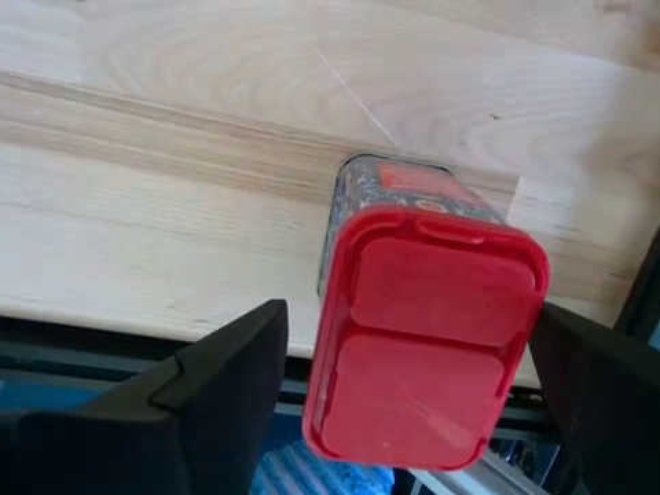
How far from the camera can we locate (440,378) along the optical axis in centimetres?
10.1

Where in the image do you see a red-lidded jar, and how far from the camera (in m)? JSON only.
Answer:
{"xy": [421, 323], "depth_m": 0.096}

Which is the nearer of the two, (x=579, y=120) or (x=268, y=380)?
(x=268, y=380)

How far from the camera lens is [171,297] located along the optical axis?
0.187 meters

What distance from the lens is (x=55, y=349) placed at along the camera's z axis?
0.630 feet

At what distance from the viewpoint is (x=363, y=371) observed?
10.0 centimetres

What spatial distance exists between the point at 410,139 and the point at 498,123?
3.3 cm

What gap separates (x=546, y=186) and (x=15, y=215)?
0.200 meters

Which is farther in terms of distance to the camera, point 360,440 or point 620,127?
point 620,127

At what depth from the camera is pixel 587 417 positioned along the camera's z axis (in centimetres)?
7.8

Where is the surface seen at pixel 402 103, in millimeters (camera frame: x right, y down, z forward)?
(26, -51, 156)

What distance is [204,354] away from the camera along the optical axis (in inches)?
3.02

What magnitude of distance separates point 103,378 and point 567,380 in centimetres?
18.4

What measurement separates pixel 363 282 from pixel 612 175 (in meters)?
0.130

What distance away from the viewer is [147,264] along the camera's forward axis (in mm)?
181

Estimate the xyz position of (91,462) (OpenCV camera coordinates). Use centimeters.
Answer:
(-2.2, 2.0, 4.4)

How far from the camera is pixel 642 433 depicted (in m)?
0.064
